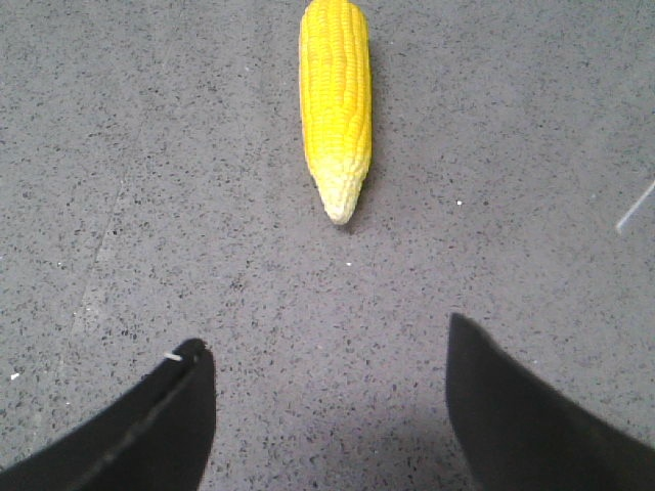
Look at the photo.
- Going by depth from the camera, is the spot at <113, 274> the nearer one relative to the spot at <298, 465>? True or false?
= False.
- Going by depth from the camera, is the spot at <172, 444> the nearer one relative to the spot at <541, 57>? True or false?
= True.
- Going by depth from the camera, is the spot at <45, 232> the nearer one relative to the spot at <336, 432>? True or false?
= False.
